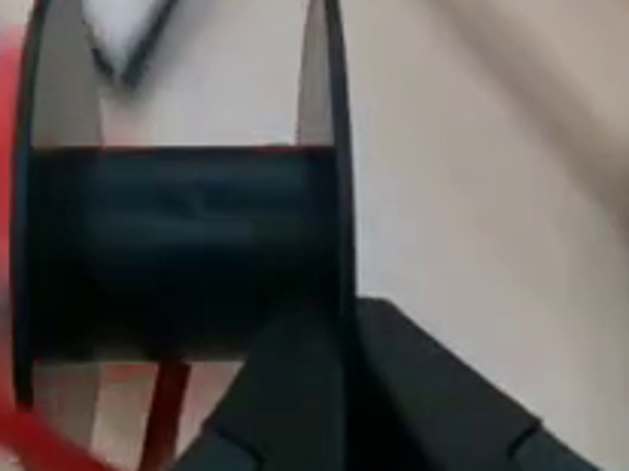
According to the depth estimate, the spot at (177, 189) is 11.1 cm from the camera.
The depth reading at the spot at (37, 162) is 10.9 cm.
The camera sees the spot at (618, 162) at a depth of 22.6 cm.
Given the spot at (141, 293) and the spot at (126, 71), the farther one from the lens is the spot at (126, 71).
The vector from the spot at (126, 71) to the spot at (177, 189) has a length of 15.3 cm.
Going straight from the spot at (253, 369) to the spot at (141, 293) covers 2.7 cm.
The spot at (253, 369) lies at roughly 8.6 cm from the camera.
